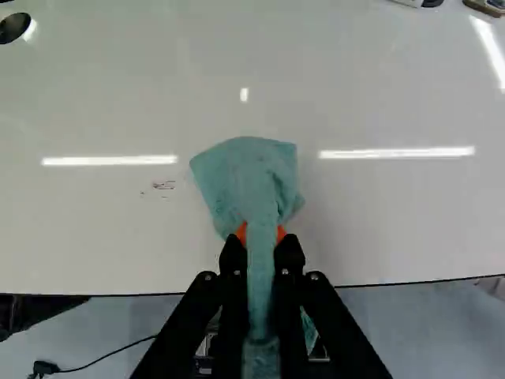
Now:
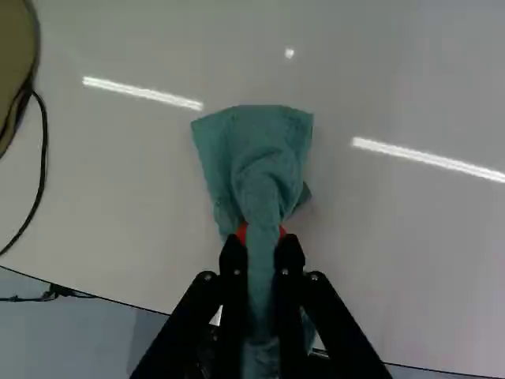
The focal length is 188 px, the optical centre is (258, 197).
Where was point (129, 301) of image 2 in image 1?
[52, 291]
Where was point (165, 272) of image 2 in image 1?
[79, 258]
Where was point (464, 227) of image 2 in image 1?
[315, 160]
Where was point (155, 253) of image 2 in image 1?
[70, 243]
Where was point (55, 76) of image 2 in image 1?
out of view
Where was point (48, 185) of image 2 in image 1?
out of view
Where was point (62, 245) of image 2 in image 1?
out of view
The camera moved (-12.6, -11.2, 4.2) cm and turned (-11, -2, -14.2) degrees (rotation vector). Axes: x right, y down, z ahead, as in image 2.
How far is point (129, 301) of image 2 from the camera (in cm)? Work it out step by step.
Match in image 1: (52, 291)
Lens distortion: too large to triangulate
Depth ≈ 21.2 cm
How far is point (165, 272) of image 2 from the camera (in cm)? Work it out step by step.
Match in image 1: (79, 258)
Lens distortion: small
Without the rotation = (79, 258) rotated by (11, 2, 14.2) degrees = (90, 177)
Parallax in y = 177 - 272 = -95 px
Pixels from centre = 177 - 197 = -20 px
Depth = (focal length × move down - pixels from centre × move ahead) / parallax = (188 × (-11.2) - (-20) × 4.2) / (-95) = (-2105.6 - (-84)) / (-95) = -2021.6 / (-95) = 21.3 cm
